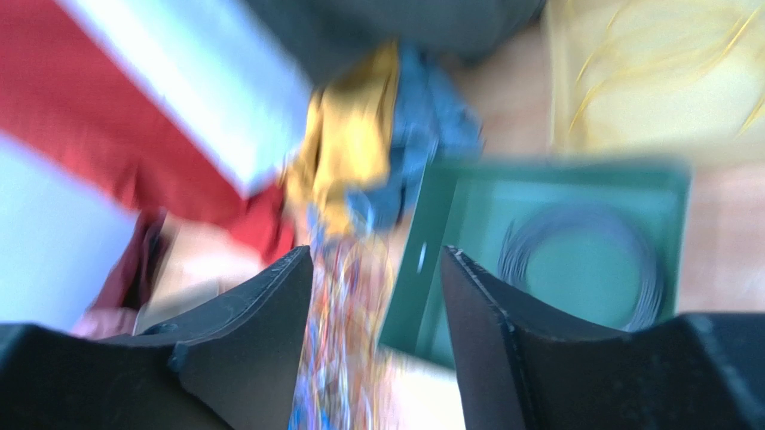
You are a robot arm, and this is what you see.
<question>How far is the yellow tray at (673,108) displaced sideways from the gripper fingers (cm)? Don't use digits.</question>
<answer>Right by twenty-five centimetres</answer>
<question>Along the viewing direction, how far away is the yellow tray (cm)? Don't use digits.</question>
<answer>Thirty-two centimetres</answer>
